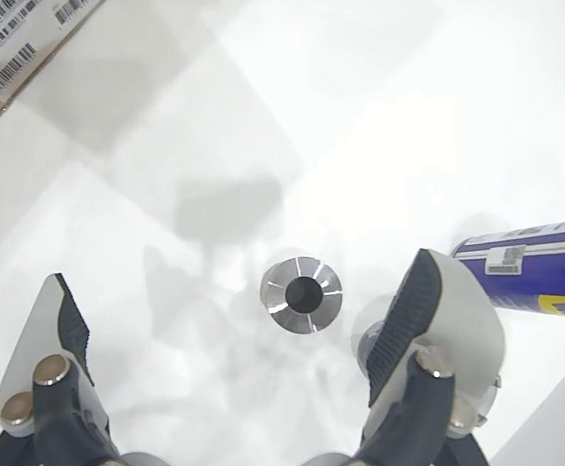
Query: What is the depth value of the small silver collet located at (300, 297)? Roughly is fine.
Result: about 17 cm
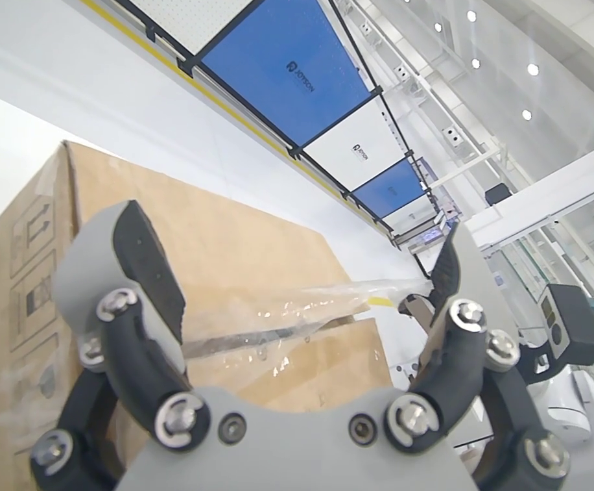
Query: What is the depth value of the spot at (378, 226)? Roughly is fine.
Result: about 522 cm
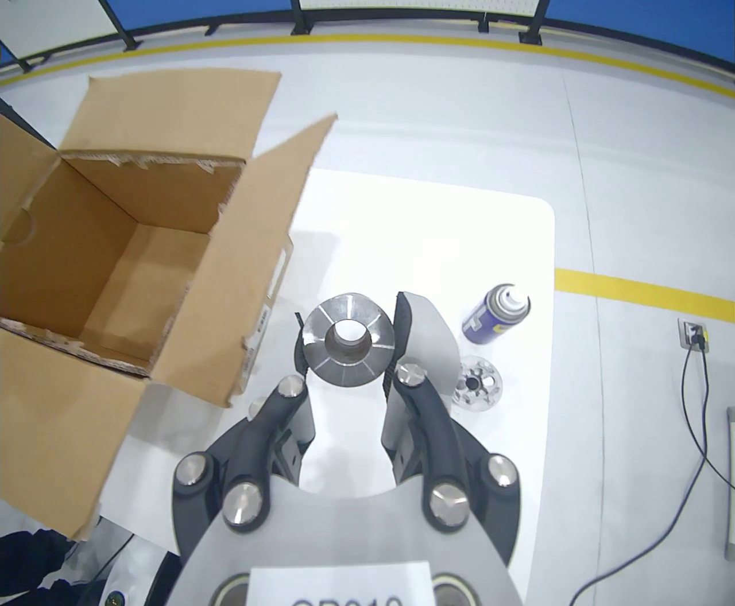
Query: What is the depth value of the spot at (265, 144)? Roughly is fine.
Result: about 146 cm
